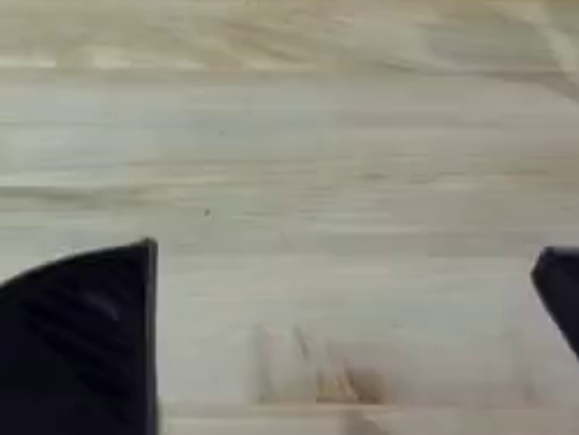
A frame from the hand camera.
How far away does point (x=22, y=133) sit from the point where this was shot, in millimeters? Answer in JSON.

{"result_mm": 552}

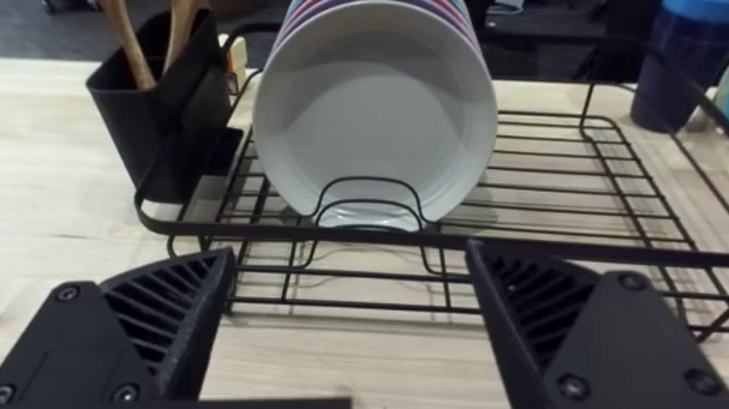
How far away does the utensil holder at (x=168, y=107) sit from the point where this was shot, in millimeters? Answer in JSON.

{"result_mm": 352}

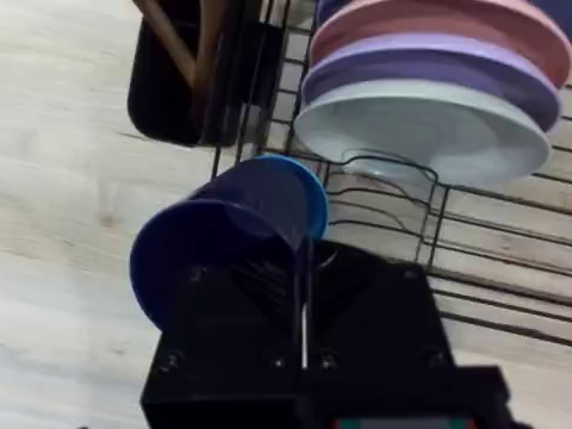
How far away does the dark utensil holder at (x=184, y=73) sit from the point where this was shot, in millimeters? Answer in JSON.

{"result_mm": 316}

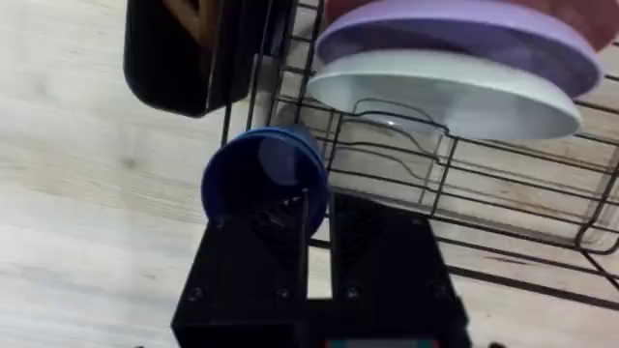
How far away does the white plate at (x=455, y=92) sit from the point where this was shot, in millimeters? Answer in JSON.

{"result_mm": 255}

